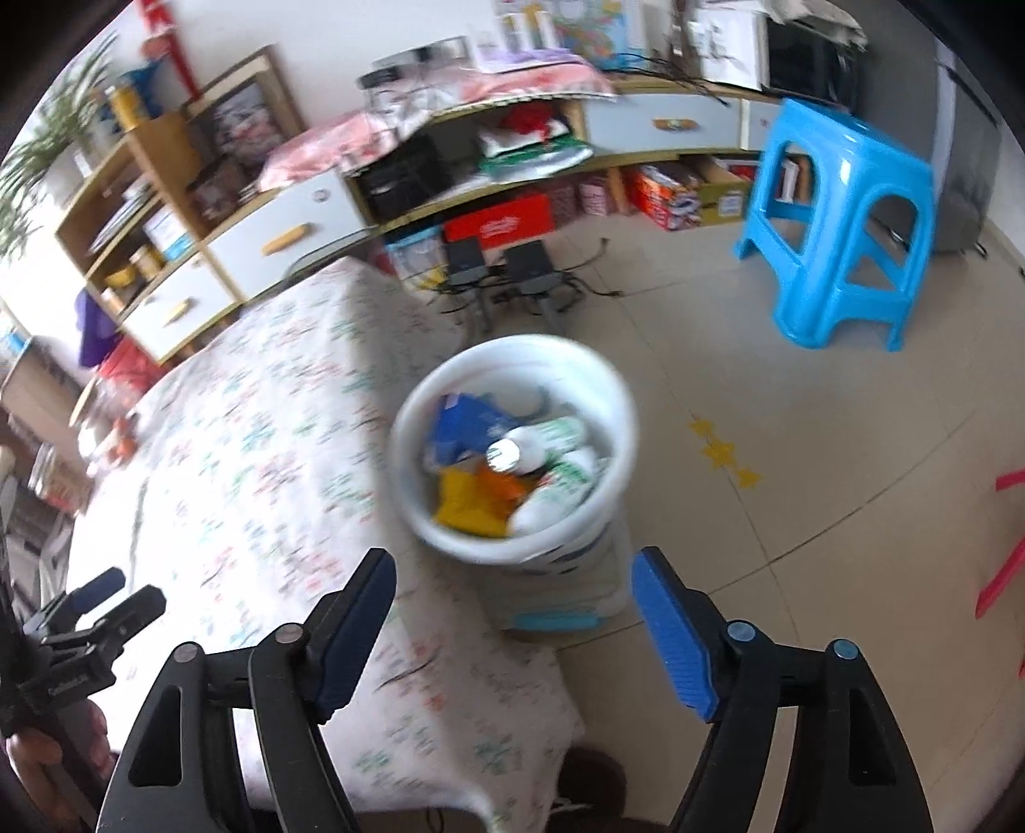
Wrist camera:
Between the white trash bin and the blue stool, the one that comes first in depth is the white trash bin.
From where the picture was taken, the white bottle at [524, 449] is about 12 inches away.
